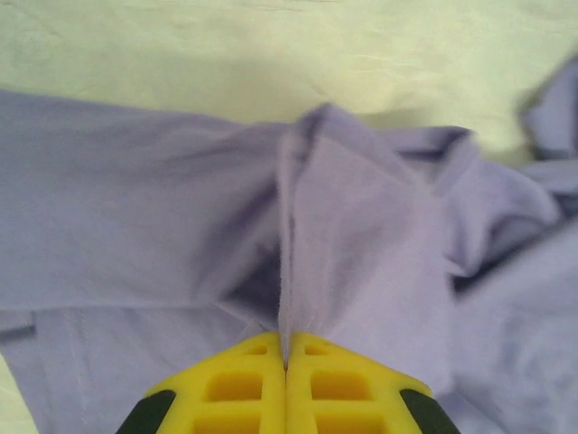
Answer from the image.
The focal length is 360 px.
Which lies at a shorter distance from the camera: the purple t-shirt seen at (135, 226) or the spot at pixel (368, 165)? The spot at pixel (368, 165).
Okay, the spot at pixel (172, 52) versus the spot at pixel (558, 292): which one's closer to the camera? The spot at pixel (172, 52).
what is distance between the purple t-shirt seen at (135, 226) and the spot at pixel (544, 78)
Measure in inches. 12.4 inches.
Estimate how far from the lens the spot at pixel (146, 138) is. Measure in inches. 7.9 inches.
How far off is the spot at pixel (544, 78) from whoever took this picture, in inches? 10.8 inches.
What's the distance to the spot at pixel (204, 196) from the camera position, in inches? 8.1 inches.
